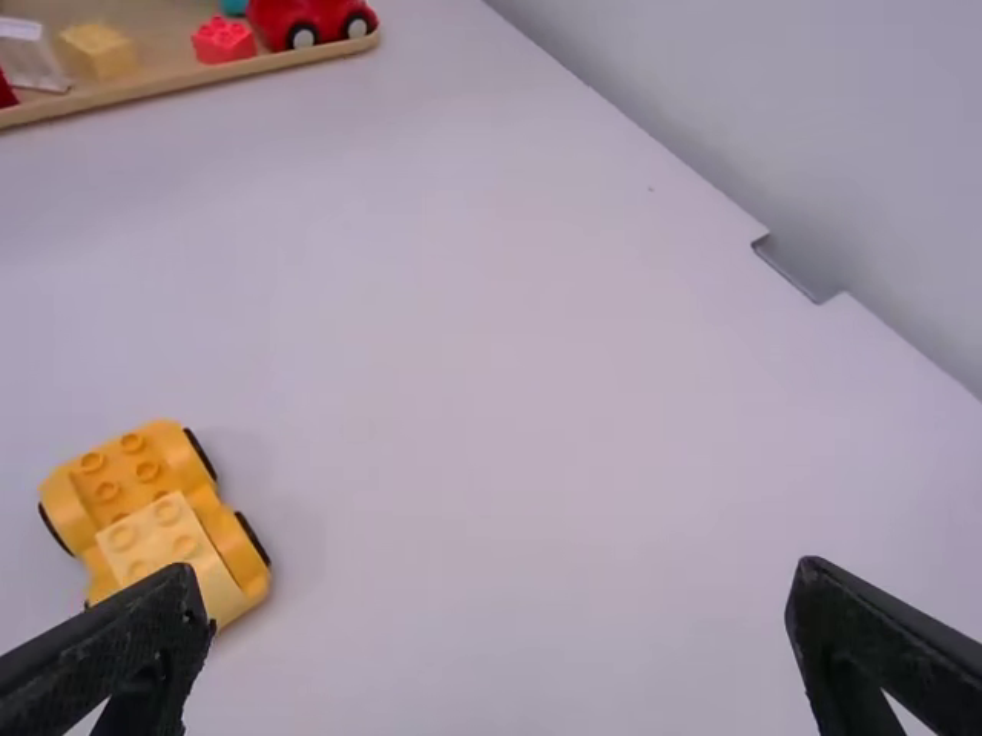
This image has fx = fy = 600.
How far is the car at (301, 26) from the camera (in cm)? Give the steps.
True size ≈ 9.7 cm
Edge pixels: (252, 26), (376, 26)
Apparent size = 376 − 252 = 124 px
Distance from the camera = focal length × true size / apparent size = 600 × 9.7 / 124 = 46.9 cm
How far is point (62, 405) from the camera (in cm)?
28.0
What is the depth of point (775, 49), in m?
0.410
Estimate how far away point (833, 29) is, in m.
0.378
